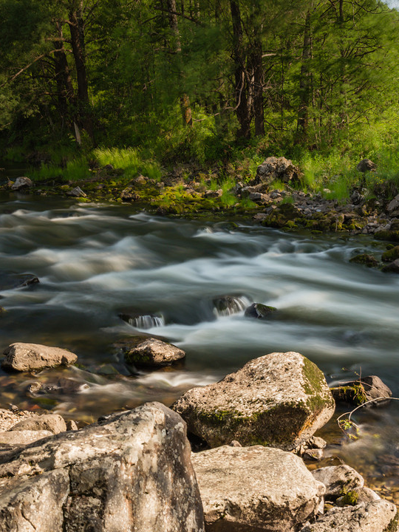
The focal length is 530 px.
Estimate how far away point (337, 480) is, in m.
3.613
